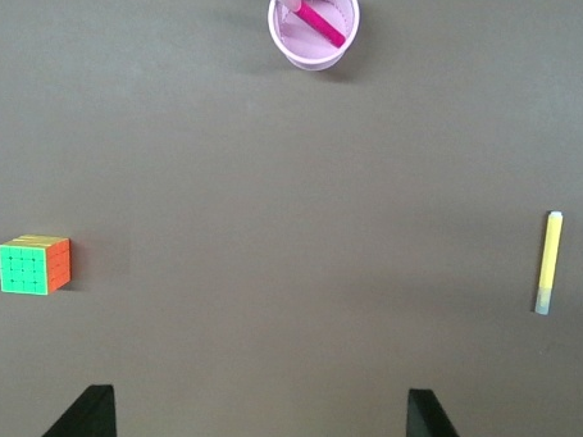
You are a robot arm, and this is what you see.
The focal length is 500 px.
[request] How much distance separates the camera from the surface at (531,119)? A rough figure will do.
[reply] 23 inches
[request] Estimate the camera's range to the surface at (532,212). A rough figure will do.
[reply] 24 inches
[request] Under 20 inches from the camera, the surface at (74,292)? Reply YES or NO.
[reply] NO
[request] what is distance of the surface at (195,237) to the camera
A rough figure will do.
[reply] 25 inches
